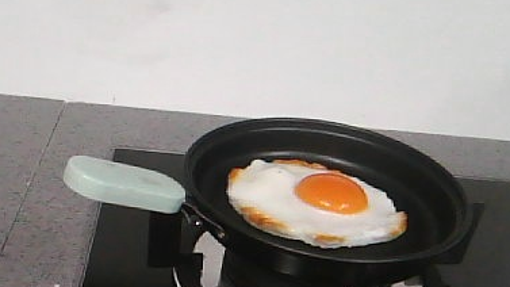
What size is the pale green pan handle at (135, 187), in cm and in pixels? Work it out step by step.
Real size ≈ 6.3 cm
Edges: (64, 172), (184, 198)
Size in pixels = √((184 − 64)² + (198 − 172)²) = 123 px
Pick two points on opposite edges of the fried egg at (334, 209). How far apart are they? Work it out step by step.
Real size ≈ 10.7 cm
Edges: (229, 180), (405, 229)
Size in pixels = √((405 − 229)² + (229 − 180)²) = 183 px
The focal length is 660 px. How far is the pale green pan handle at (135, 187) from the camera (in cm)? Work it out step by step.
Depth = focal length × real size / size in pixels = 660 × 6.3 / 123 = 33.8 cm
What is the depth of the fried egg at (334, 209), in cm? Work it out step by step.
Depth = focal length × real size / size in pixels = 660 × 10.7 / 183 = 38.6 cm
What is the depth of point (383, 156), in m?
0.454
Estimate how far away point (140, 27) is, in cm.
63.8
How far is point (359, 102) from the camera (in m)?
0.673
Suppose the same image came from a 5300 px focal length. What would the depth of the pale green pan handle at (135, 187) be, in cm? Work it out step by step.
Depth = focal length × real size / size in pixels = 5300 × 6.3 / 123 = 271.5 cm
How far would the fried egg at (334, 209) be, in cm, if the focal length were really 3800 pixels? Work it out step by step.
Depth = focal length × real size / size in pixels = 3800 × 10.7 / 183 = 222.2 cm
